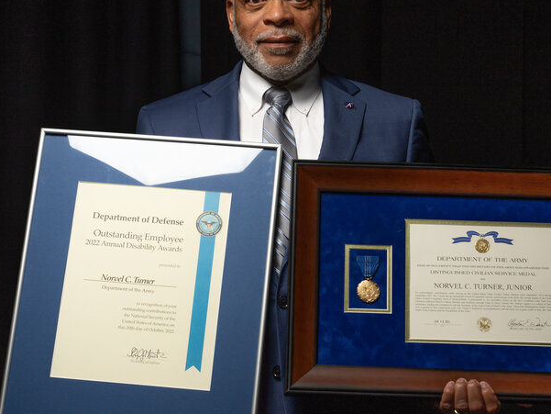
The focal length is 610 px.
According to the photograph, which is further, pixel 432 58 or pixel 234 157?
pixel 432 58

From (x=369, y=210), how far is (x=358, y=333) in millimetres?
236

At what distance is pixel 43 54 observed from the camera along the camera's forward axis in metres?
1.92

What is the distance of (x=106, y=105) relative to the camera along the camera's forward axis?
80.3 inches

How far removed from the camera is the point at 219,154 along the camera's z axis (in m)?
1.21

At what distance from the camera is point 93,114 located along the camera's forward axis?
6.52 feet

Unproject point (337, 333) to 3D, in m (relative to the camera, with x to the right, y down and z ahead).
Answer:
(0.12, 0.24, 1.17)

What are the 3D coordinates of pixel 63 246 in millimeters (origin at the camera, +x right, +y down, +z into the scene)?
(-414, 77, 1199)

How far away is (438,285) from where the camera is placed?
1173 millimetres

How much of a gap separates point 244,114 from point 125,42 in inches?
29.4

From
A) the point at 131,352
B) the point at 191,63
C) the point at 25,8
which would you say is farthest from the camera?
the point at 191,63

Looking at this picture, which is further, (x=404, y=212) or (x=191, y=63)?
(x=191, y=63)

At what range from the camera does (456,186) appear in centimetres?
119

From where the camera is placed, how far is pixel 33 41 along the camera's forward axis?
1902 mm

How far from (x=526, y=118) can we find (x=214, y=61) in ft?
3.47

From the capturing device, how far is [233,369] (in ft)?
3.82

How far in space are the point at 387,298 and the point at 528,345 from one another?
0.28 metres

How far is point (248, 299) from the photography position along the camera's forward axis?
1.18 metres

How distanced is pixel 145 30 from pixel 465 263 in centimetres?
138

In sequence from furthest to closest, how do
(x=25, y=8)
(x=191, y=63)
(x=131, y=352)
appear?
(x=191, y=63), (x=25, y=8), (x=131, y=352)

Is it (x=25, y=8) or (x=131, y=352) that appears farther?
(x=25, y=8)

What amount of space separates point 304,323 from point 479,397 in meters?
0.35

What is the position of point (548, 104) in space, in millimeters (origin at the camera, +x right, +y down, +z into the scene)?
(904, -340, 2006)
